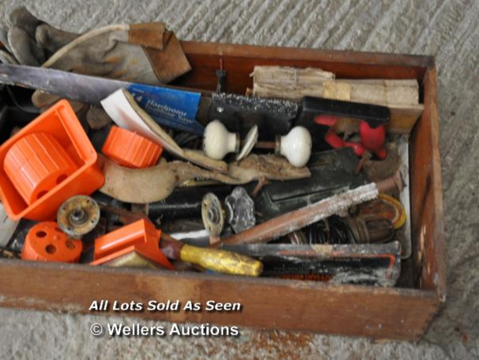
Quick one: depth of the wooden offcut at [342, 90]?
A. 0.7 m B. 0.3 m C. 1.4 m

C

Give the depth of the hand saw relative to the camera.
A. 1.4 m B. 0.9 m

A

Q: distance between point [66, 205] and the work glove at [93, 50] in meters? No need to be exact.

0.2 m

What depth does the camera see the work glove at [93, 50] at?
A. 1.0 m B. 1.4 m

B

I want to know how far point [452, 101] is from the camera.
A. 0.8 m B. 1.6 m

B

